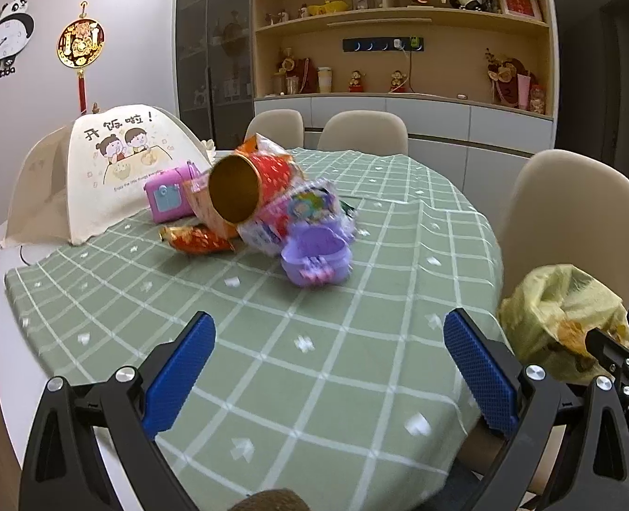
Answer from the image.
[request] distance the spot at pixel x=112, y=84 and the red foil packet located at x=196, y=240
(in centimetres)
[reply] 206.3 cm
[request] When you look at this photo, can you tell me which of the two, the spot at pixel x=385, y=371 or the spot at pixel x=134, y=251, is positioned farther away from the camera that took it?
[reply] the spot at pixel x=134, y=251
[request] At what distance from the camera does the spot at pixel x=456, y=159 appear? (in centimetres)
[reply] 118.4 cm
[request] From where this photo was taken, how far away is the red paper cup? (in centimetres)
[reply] 29.1 cm
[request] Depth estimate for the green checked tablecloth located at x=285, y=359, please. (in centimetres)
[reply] 20.6 cm
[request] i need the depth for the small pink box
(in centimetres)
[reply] 40.6 cm
